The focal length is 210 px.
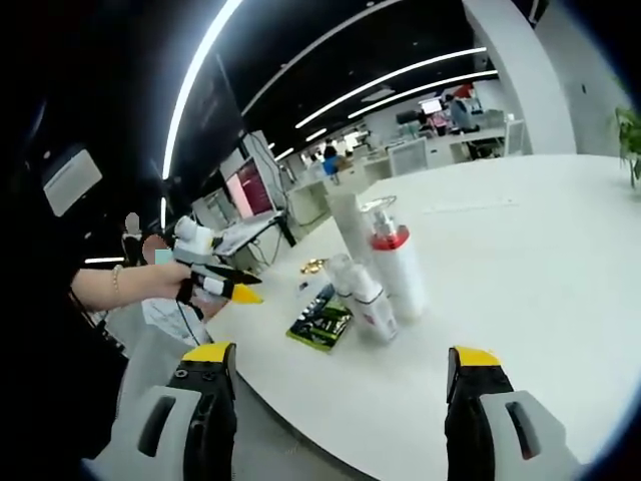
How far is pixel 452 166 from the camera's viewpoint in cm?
87.6

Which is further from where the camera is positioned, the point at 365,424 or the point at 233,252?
the point at 233,252

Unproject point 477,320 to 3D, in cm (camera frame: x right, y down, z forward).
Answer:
(18.0, 8.8, 20.8)

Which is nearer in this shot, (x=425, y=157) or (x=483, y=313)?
(x=483, y=313)

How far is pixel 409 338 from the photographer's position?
0.791ft

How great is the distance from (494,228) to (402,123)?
544.8cm

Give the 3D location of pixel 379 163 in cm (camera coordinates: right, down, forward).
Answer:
(58.8, -109.2, 249.3)

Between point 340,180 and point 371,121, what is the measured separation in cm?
321.1

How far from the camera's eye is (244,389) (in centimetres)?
25.8

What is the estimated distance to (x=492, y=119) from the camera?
2.217 metres

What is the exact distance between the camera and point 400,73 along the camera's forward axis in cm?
343.4

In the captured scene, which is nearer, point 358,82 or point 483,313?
point 483,313

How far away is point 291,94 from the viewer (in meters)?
3.440

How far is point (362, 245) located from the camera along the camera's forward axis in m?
0.253

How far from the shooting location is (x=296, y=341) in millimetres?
323

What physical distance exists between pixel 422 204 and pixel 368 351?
0.503m

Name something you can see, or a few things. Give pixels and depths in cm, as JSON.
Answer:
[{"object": "red collar", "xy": [392, 241], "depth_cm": 21.9}, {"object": "gold sachet", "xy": [314, 266], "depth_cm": 55.2}, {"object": "shorter bottle", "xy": [370, 298], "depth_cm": 21.9}, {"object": "tall white tube", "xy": [353, 227], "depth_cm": 25.0}, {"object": "dark green-and-white packet", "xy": [321, 323], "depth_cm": 33.7}]

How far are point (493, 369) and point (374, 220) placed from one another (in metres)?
0.185
